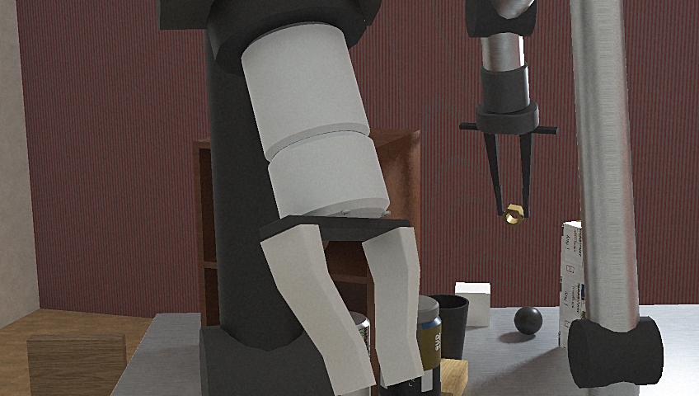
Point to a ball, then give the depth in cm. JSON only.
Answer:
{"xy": [528, 320], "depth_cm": 136.1}

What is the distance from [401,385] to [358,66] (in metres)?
2.970

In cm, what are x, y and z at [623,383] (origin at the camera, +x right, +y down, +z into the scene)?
(26.1, 17.6, 93.4)

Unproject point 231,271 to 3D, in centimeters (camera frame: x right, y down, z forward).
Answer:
(-10.7, 6.7, 88.6)

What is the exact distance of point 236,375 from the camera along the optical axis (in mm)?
865

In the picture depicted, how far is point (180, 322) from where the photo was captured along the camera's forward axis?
1452 millimetres

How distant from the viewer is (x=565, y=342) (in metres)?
1.319

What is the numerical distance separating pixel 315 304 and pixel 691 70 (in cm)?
339.0

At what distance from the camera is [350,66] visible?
51.4cm

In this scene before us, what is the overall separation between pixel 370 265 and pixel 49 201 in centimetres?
416.8

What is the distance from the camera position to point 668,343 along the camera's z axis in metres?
1.340

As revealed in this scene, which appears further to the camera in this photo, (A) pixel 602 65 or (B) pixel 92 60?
(B) pixel 92 60

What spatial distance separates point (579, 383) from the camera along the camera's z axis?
3.122ft

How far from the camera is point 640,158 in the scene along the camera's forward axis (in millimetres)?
3678

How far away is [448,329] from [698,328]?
1.357 ft

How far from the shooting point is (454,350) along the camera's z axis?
123.3 centimetres

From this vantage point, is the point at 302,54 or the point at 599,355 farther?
the point at 599,355

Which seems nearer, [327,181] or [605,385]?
[327,181]
